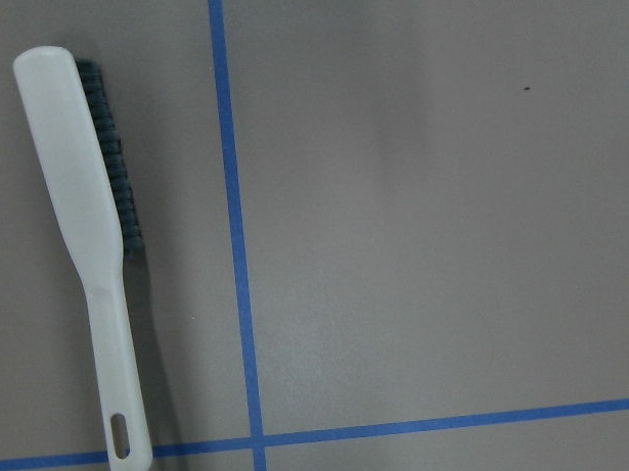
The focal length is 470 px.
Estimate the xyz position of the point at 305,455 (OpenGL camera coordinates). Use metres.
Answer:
(-0.008, -0.182, -0.392)

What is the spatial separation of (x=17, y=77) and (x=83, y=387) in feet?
0.770

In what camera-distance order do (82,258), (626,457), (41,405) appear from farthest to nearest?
(626,457) > (41,405) > (82,258)

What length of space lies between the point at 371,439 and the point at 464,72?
0.304 meters

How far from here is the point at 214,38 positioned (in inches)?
13.67

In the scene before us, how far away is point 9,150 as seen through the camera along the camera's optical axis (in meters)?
0.351

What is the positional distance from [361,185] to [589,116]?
0.186 meters

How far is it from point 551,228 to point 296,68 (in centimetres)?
23.7

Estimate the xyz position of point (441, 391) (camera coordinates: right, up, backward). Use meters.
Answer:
(0.105, -0.129, -0.390)

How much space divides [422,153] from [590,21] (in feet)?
0.530

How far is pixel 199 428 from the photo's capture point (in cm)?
38.5

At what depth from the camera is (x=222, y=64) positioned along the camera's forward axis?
0.350 m

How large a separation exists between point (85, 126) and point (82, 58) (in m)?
0.075

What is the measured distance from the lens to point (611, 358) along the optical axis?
1.292 ft

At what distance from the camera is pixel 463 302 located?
1.252 ft

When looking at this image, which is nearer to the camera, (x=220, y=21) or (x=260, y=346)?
(x=220, y=21)

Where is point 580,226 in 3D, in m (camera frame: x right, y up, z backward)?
(0.213, 0.007, -0.378)

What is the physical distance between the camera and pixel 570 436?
401mm

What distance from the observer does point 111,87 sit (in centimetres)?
34.9

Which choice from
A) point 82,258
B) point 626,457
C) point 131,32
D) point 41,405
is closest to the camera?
point 82,258

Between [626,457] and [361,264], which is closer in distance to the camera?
[361,264]

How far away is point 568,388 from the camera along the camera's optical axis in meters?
0.395
